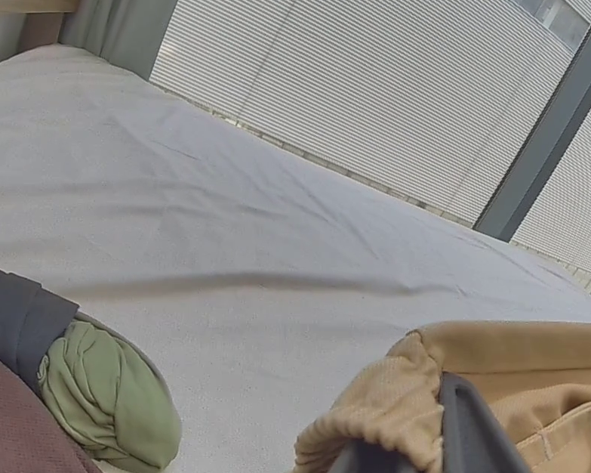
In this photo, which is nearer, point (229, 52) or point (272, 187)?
point (272, 187)

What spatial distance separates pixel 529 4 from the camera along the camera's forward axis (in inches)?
41.67

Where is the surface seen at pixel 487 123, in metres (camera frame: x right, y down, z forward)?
(0.697, -0.415, 1.285)

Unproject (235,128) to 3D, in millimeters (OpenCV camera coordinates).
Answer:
(-177, -297, 1100)

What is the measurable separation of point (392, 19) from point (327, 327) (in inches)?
39.94

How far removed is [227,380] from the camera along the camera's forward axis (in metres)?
0.406

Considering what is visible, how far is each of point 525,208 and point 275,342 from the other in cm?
125.1

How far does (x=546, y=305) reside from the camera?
0.938 meters

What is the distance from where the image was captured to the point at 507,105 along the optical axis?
1250 millimetres

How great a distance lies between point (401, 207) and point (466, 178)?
0.418 m

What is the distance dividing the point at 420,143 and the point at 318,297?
3.042 feet

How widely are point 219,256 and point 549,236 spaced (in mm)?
1443

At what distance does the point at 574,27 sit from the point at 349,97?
94.4 centimetres

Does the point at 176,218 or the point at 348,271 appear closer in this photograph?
the point at 176,218

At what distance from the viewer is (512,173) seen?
1366 millimetres

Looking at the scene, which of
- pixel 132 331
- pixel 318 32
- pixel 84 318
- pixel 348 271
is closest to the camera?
pixel 84 318

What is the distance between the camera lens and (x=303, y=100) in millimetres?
1221

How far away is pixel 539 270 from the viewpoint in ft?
3.935

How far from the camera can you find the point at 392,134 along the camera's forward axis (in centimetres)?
129.3

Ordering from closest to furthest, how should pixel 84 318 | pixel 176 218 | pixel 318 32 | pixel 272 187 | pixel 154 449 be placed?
pixel 154 449
pixel 84 318
pixel 176 218
pixel 272 187
pixel 318 32

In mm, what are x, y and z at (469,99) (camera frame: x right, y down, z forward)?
(605, -487, 1235)

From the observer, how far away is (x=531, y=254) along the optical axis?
1344mm

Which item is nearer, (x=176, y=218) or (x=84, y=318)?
(x=84, y=318)
